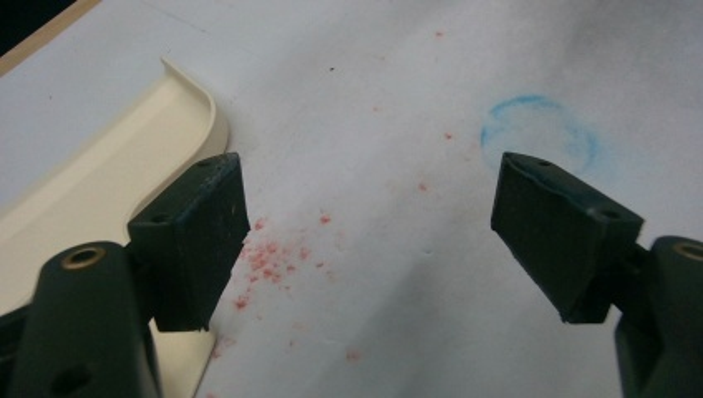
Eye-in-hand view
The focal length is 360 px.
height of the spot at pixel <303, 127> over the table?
0 mm

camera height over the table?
140 mm

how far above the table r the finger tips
50 mm

